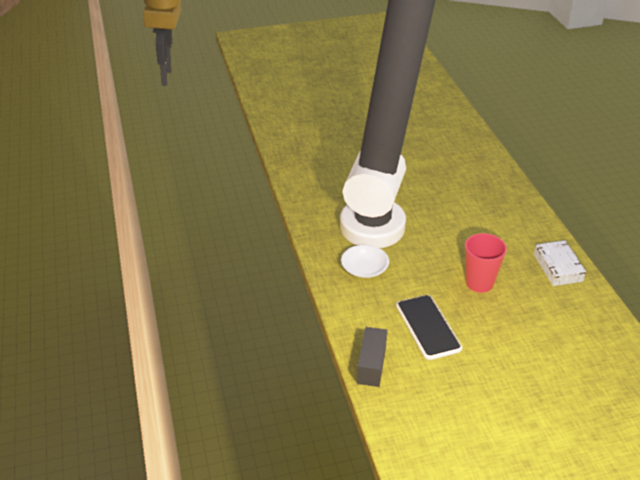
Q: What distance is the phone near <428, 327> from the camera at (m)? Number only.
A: 1.50
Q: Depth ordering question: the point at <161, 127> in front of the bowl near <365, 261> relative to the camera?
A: no
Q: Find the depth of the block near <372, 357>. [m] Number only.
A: 1.40
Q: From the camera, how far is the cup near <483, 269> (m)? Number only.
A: 1.53
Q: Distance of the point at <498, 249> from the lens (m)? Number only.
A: 1.56
